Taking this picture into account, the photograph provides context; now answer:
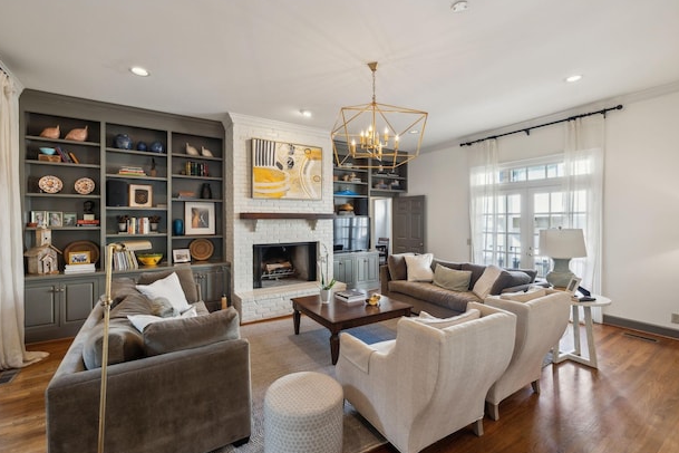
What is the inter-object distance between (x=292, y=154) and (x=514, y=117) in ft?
11.3

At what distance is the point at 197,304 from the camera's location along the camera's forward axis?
3406 millimetres

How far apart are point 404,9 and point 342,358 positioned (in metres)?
2.51

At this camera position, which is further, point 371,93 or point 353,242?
point 353,242

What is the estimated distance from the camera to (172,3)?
7.14 ft

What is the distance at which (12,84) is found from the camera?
3.23m

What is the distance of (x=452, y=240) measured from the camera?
596 cm

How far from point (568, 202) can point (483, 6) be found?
129 inches

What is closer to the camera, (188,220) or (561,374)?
(561,374)

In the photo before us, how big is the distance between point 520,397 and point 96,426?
9.11ft

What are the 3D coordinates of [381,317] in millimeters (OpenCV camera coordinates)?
(436, 934, 3197)

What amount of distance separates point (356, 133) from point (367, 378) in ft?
14.3

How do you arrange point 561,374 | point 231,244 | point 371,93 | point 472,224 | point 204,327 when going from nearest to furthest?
point 204,327 → point 561,374 → point 371,93 → point 231,244 → point 472,224

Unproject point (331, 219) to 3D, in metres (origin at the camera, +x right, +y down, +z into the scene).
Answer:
(-0.13, -0.13, 5.36)

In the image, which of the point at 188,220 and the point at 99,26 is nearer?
the point at 99,26

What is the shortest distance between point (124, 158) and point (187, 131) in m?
0.94

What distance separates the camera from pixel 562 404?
2335mm

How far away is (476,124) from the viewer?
4989mm

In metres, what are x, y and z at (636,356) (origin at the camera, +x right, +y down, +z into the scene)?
(2.98, 1.31, 3.10)

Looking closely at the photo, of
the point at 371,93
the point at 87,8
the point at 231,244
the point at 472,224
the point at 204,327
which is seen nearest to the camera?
the point at 204,327

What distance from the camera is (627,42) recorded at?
8.80ft

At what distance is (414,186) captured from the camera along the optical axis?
6.82 meters

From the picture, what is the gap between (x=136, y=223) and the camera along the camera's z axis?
4.36m
